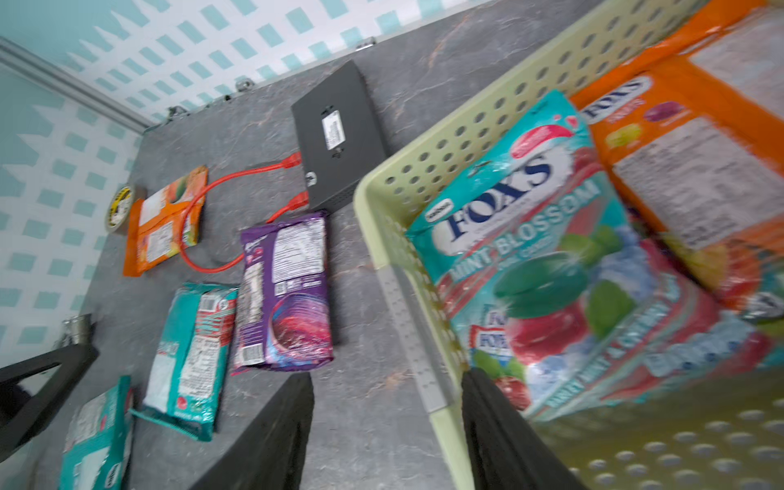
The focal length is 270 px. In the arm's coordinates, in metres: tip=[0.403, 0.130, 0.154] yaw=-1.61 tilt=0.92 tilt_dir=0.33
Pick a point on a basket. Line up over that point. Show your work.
Basket: pixel (703, 437)
Spot straight below the gripper: (435, 380)
Gap right in the image ≈ 0.119 m
Gap up in the image ≈ -0.022 m
Image right, in the arm's axes = (cos(yaw), sin(yaw)) = (cos(-1.61), sin(-1.61)) = (-0.039, -0.999)
Image up, in the arm's axes = (-sin(yaw), cos(yaw)) = (0.999, -0.039)
Move = gap right × image right + gap up × image up = 0.119 × (-0.039, -0.999) + (-0.022) × (0.999, -0.039) = (-0.027, -0.118) m
Goal = tip + move = (0.403, 0.130) + (-0.027, -0.118) = (0.376, 0.012) m
Length of the move = √((-0.027)² + (-0.118)²) = 0.121 m
Lined up to begin with (within 0.02 m)? 0.121 ≥ 0.02, so no
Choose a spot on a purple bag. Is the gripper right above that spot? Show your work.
Purple bag: pixel (284, 335)
Spot straight below the gripper: (435, 380)
Gap right in the image ≈ -0.164 m
Gap up in the image ≈ 0.027 m
Image right, in the arm's axes = (cos(yaw), sin(yaw)) = (cos(-1.61), sin(-1.61)) = (-0.039, -0.999)
Image up, in the arm's axes = (-sin(yaw), cos(yaw)) = (0.999, -0.039)
Move = gap right × image right + gap up × image up = -0.164 × (-0.039, -0.999) + 0.027 × (0.999, -0.039) = (0.033, 0.163) m
Goal = tip + move = (0.403, 0.130) + (0.033, 0.163) = (0.436, 0.293) m
Length of the move = √(0.033² + 0.163²) = 0.166 m
Lined up (within 0.02 m)? 0.166 ≥ 0.02, so no
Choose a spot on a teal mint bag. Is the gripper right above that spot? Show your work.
Teal mint bag: pixel (189, 364)
Spot straight below the gripper: (435, 380)
Gap right in the image ≈ -0.319 m
Gap up in the image ≈ -0.002 m
Image right, in the arm's axes = (cos(yaw), sin(yaw)) = (cos(-1.61), sin(-1.61)) = (-0.039, -0.999)
Image up, in the arm's axes = (-sin(yaw), cos(yaw)) = (0.999, -0.039)
Move = gap right × image right + gap up × image up = -0.319 × (-0.039, -0.999) + (-0.002) × (0.999, -0.039) = (0.010, 0.319) m
Goal = tip + move = (0.403, 0.130) + (0.010, 0.319) = (0.413, 0.449) m
Length of the move = √(0.010² + 0.319²) = 0.319 m
Lined up (within 0.02 m)? 0.319 ≥ 0.02, so no
